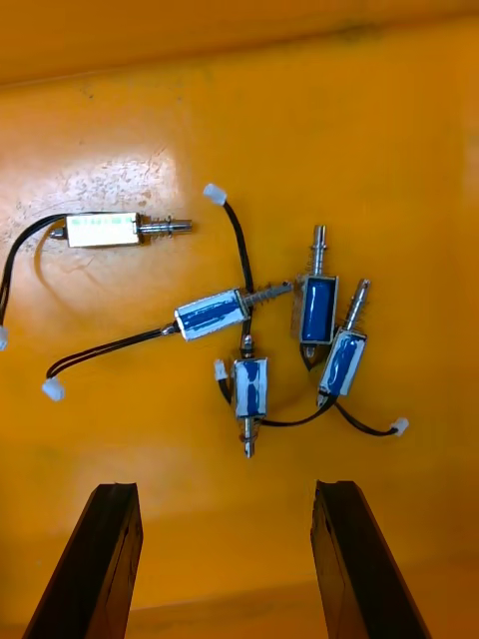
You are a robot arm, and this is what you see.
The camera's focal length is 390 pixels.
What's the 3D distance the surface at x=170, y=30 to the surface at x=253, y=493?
It's about 21.6 cm.
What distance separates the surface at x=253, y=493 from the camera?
It's 20.2 cm away.
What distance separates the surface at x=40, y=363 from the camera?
Estimated at 18.7 cm.
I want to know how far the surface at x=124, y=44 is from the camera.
Its depth is about 15.8 cm.
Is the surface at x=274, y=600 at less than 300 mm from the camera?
Yes.
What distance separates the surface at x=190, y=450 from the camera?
19.7 cm.
